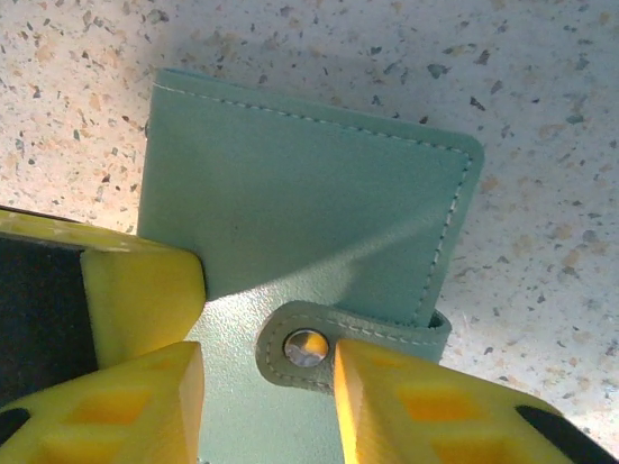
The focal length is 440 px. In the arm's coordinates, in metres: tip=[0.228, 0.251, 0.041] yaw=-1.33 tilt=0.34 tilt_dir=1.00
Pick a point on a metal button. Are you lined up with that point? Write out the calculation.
Metal button: at (306, 346)
Spot straight below the gripper: (275, 344)
Offset right in the picture ≈ 0.006 m
Offset up in the picture ≈ 0.001 m
Picture right, in the arm's axes = (cos(yaw), sin(yaw)) = (cos(-1.33), sin(-1.33)) = (0.238, -0.971)
Picture up, in the arm's axes = (-sin(yaw), cos(yaw)) = (0.971, 0.238)
Move = offset right · picture right + offset up · picture up = 0.006 · (0.238, -0.971) + 0.001 · (0.971, 0.238) = (0.002, -0.006) m
Target = tip + move = (0.228, 0.251) + (0.002, -0.006) = (0.230, 0.245) m
Distance to move = √(0.002² + (-0.006)²) = 0.006 m
Lined up (within 0.02 m)? 0.006 < 0.02, so yes
